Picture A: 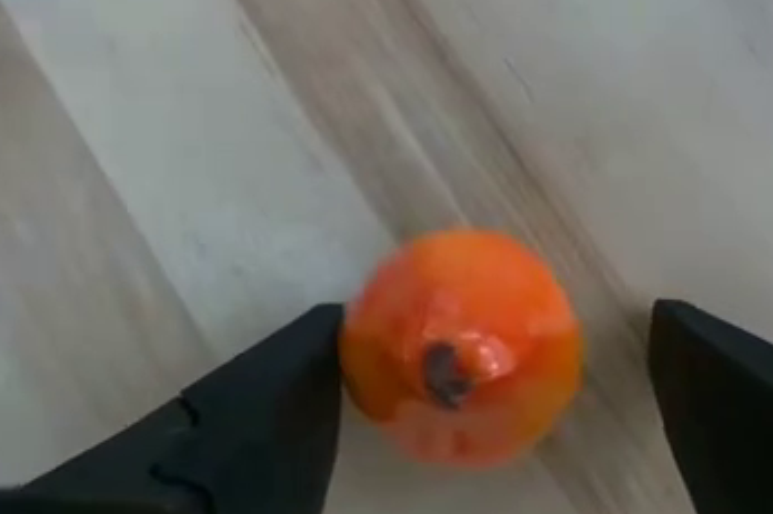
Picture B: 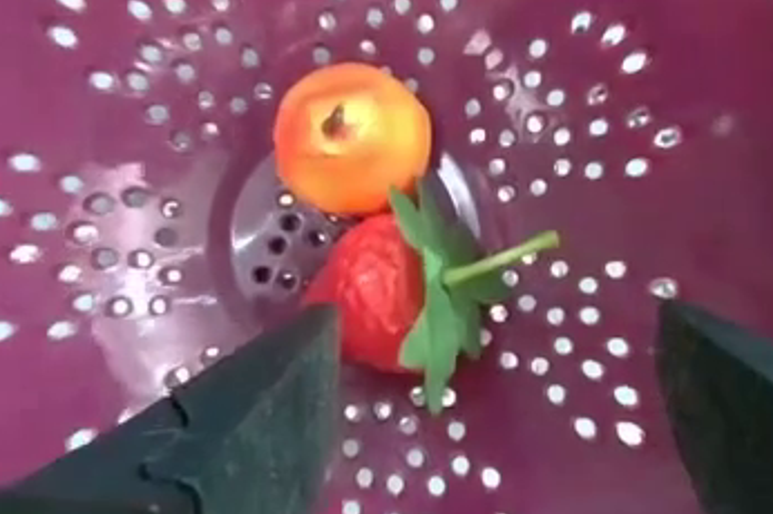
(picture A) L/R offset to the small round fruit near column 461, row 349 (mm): left 8
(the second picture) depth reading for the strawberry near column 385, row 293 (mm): 139
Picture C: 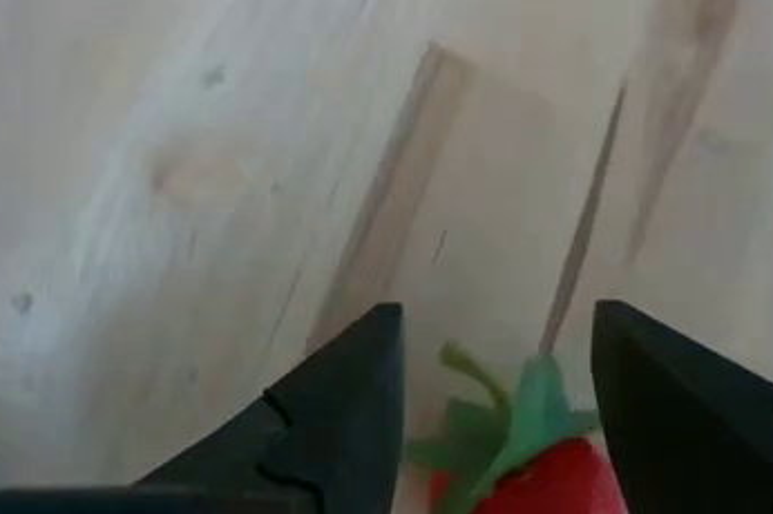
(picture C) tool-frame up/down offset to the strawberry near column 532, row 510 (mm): down 28
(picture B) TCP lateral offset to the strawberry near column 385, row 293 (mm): left 22
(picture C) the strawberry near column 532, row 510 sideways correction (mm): right 4
